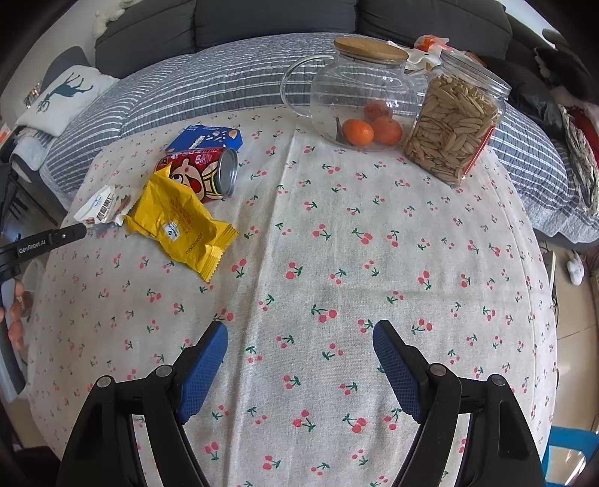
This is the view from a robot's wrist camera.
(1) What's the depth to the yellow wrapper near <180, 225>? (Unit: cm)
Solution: 19.1 centimeters
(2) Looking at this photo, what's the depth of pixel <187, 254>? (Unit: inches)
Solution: 7.3 inches
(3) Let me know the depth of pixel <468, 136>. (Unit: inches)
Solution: 6.4 inches
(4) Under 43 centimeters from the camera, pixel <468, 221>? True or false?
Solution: True
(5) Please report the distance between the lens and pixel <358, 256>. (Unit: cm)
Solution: 18.6 centimeters
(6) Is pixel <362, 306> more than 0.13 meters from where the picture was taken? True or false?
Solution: True
